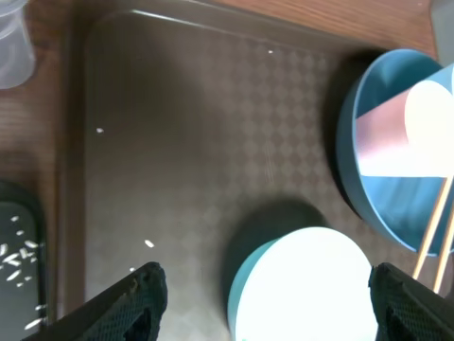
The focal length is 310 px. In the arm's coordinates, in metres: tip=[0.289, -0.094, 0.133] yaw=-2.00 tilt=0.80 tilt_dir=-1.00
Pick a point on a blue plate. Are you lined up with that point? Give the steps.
Blue plate: pixel (392, 200)
Going straight down, the gripper lands at: (167, 250)
Offset right in the picture ≈ 0.229 m
Offset up in the picture ≈ 0.049 m
Picture right, in the arm's axes = (cos(yaw), sin(yaw)) = (cos(-2.00), sin(-2.00)) = (-0.416, -0.909)
Picture up, in the arm's axes = (-sin(yaw), cos(yaw)) = (0.909, -0.416)
Move = offset right × picture right + offset up × picture up = 0.229 × (-0.416, -0.909) + 0.049 × (0.909, -0.416) = (-0.051, -0.229) m
New position = tip + move = (0.289, -0.094) + (-0.051, -0.229) = (0.238, -0.323) m
Length of the move = √((-0.051)² + (-0.229)²) = 0.235 m
Lined up (within 0.02 m)? 0.235 ≥ 0.02, so no
